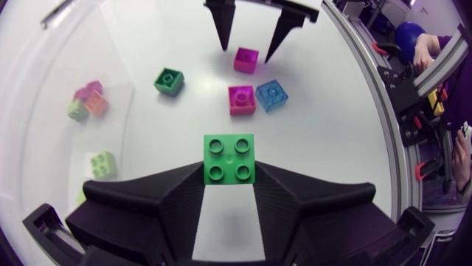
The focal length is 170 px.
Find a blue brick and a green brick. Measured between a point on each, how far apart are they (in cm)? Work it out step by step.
Blue brick: pixel (271, 95), depth ~ 20.9 cm
Green brick: pixel (228, 148), depth ~ 10.0 cm
Offset across the image ~ 7.3 cm
Depth offset = 20.9 - 10.0 = 10.9 cm
Total distance = sqrt(offset across the image**2 + depth offset**2) = sqrt(7.3**2 + 10.9**2) = 13.1 cm
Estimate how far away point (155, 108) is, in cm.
22.1
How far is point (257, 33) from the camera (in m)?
0.28
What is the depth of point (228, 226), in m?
0.16
